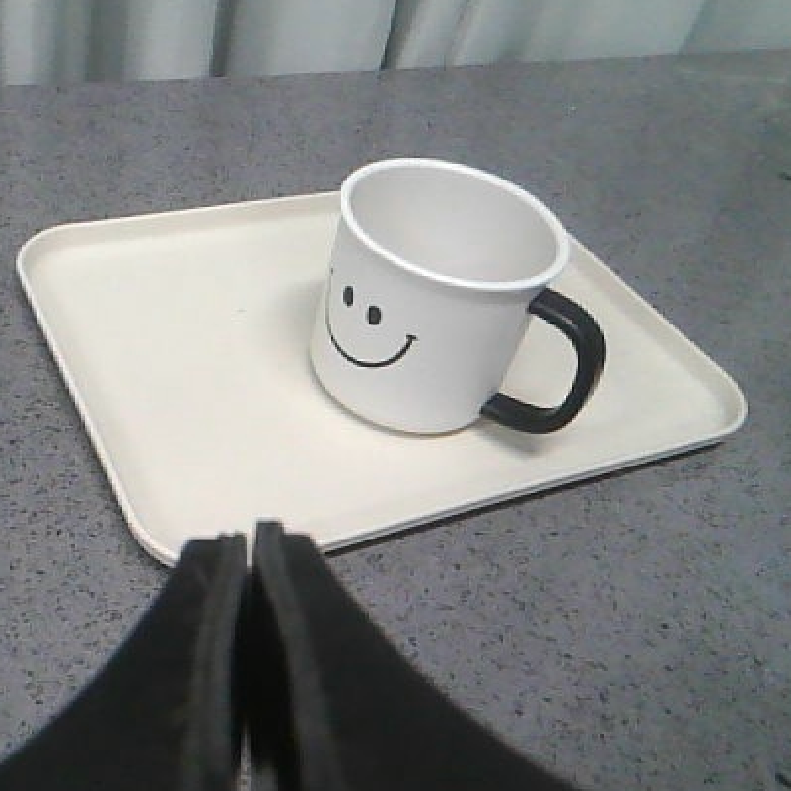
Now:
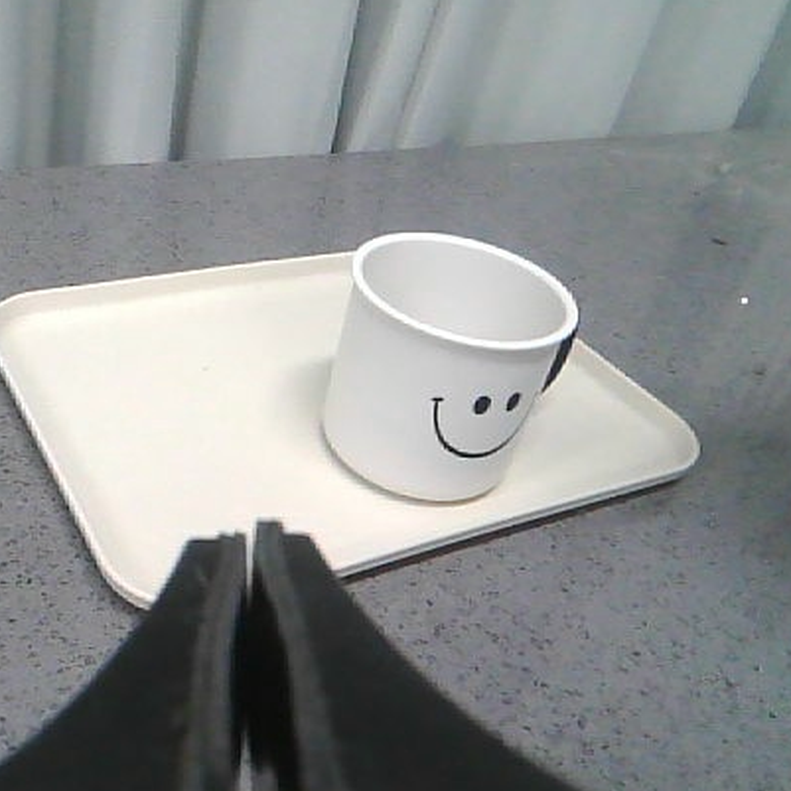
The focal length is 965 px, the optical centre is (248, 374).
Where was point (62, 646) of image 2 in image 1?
[89, 600]
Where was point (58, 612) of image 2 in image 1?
[86, 565]
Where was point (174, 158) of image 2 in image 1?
[217, 74]
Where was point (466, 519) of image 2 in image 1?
[498, 479]
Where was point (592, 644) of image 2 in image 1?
[620, 614]
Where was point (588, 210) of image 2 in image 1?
[649, 137]
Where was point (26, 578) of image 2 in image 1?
[56, 530]
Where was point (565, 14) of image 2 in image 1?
out of view
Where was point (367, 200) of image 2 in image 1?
[416, 123]
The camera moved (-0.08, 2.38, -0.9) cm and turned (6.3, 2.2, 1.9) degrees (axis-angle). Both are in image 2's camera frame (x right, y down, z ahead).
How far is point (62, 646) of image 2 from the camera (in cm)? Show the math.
Match in image 1: (89, 600)
Lens distortion: small
With the camera's turn undone = (89, 600) rotated by (-6.3, -2.2, -1.9) degrees = (54, 724)
Parallax in y = 724 - 646 = 78 px
Pixels from centre = 724 - 374 = 350 px
Depth = (focal length * move down - pixels from centre * move ahead) / parallax = (965 * 2.38 - 350 * (-0.9)) / 78 = (2296.7 - (-315)) / 78 = 2611.7 / 78 = 33.5 cm
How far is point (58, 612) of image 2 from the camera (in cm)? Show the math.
Match in image 1: (86, 565)
Lens distortion: small
With the camera's turn undone = (86, 565) rotated by (-6.3, -2.2, -1.9) degrees = (51, 686)
Parallax in y = 686 - 612 = 74 px
Pixels from centre = 686 - 374 = 312 px
Depth = (focal length * move down - pixels from centre * move ahead) / parallax = (965 * 2.38 - 312 * (-0.9)) / 74 = (2296.7 - (-280.8)) / 74 = 2577.5 / 74 = 34.8 cm
